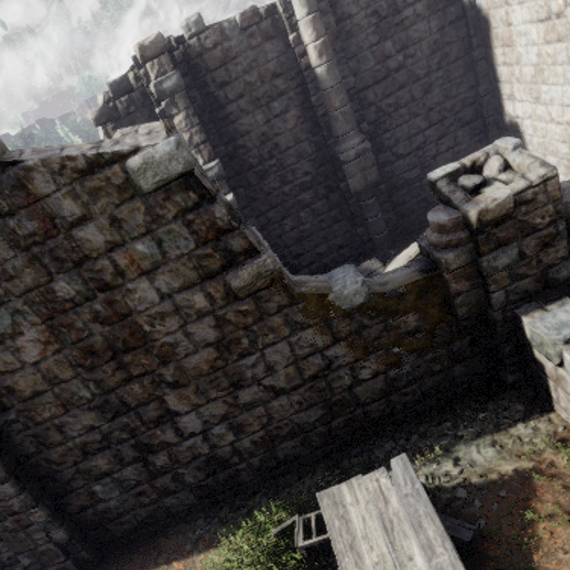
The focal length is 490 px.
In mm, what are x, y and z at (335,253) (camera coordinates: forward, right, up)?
(17304, 1780, 1042)

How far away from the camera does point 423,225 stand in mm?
17082

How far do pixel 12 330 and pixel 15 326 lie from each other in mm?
89

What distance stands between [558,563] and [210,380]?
17.5 ft

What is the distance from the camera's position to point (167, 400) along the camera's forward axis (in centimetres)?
776

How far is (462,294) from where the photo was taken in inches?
298

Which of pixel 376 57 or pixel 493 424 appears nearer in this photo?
pixel 493 424

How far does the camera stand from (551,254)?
7292mm

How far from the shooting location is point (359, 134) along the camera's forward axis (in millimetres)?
15491

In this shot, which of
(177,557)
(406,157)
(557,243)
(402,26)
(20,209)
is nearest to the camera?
(20,209)

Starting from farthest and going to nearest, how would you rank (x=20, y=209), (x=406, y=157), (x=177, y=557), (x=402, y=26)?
(x=406, y=157), (x=402, y=26), (x=177, y=557), (x=20, y=209)

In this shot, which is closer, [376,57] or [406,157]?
[376,57]

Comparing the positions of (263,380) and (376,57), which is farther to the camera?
(376,57)

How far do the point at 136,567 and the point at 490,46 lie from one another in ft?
52.5

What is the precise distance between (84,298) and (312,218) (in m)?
10.7

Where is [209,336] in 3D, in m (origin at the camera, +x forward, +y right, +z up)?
(7.45, -1.16, -0.82)

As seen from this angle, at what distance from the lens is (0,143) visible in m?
6.66

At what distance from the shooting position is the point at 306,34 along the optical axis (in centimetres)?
1432

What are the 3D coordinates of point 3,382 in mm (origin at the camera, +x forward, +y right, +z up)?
(7265, -4199, -1483)

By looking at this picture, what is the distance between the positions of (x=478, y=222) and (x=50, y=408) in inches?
275

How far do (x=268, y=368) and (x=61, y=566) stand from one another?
5151mm

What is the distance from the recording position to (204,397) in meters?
7.84

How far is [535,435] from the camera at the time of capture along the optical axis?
7.15 m
